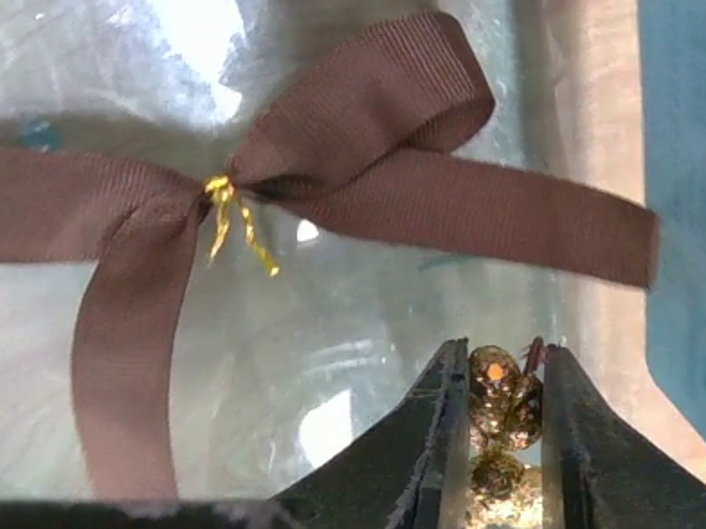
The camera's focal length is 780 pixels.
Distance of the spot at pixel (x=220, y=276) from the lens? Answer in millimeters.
172 mm
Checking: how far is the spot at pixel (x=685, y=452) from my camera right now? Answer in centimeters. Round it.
20 cm
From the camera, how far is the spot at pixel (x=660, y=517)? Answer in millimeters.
68 mm
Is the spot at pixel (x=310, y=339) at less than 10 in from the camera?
yes
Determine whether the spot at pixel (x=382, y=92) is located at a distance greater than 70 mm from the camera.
yes
